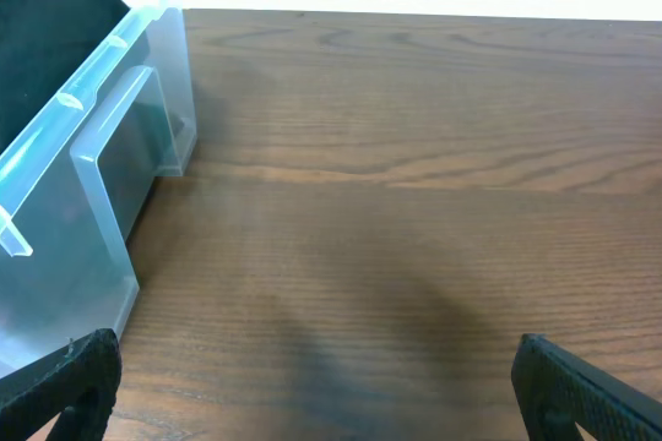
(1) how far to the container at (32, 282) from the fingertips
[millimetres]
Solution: 127
